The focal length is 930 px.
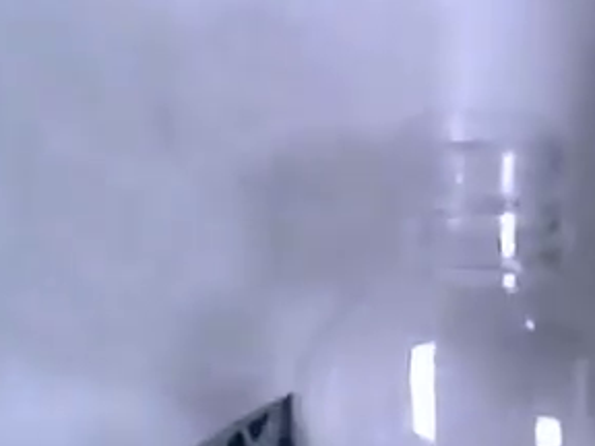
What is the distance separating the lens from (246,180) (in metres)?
0.121

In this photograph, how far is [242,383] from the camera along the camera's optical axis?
5.07 inches

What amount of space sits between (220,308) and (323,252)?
1.6 cm

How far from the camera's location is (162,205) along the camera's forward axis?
123mm

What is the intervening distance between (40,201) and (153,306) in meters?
0.020

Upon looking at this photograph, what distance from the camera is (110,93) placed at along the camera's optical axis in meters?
0.119

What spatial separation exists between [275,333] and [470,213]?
3.1 cm

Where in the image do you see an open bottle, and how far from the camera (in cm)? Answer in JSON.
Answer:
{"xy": [505, 411], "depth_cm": 11.9}

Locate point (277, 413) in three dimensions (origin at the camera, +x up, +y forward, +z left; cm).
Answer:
(-2.6, 12.4, 0.3)

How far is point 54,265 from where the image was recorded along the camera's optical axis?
0.412 ft

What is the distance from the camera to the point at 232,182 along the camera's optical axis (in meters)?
0.121

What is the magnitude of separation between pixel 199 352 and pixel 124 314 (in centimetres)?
1.1

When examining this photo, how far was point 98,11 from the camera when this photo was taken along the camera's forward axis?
116mm

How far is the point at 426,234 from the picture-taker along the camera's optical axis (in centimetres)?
12.1

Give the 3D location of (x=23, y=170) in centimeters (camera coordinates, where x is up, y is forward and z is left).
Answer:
(0.6, 12.2, 3.4)
